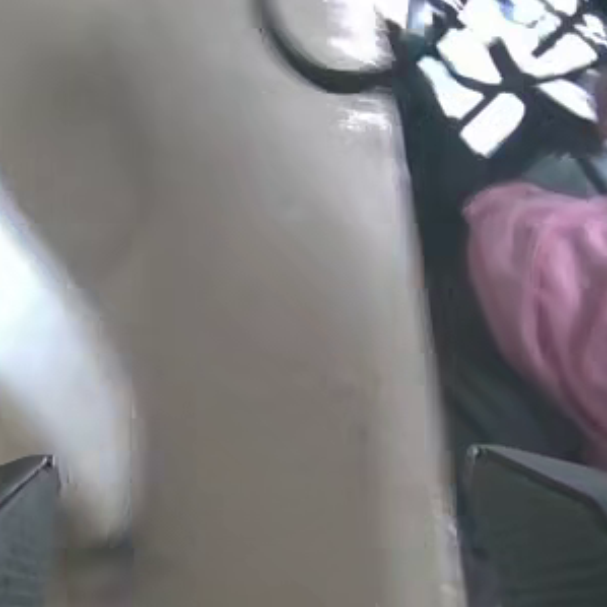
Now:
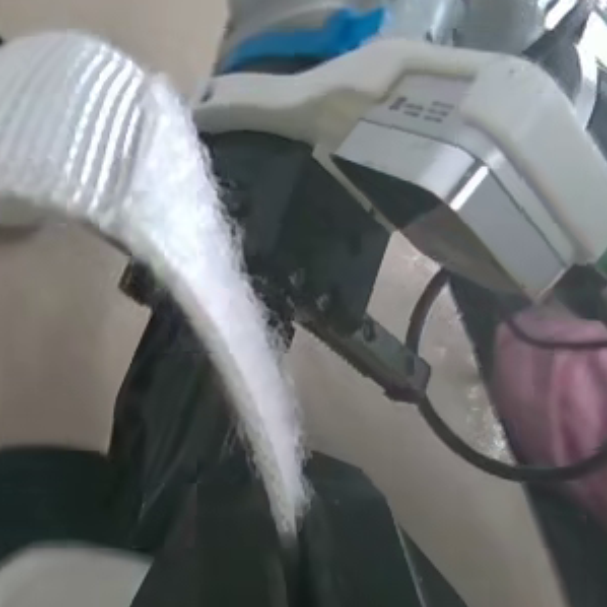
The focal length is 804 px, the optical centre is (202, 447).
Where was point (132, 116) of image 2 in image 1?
moved
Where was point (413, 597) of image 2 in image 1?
on the gripper
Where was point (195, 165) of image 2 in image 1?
moved
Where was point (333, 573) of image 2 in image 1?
on the gripper
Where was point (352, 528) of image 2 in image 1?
on the gripper
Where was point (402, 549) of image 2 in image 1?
on the gripper
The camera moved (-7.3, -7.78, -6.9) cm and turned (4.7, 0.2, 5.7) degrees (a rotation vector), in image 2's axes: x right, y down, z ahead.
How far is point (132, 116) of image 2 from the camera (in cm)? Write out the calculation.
Same point in image 1: it moved, so can't triangulate
Depth by eye ≈ 7.1 cm
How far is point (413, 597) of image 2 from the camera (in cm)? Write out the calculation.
Same point in image 1: it moves with the camera, so can't triangulate
Depth by eye ≈ 6.7 cm
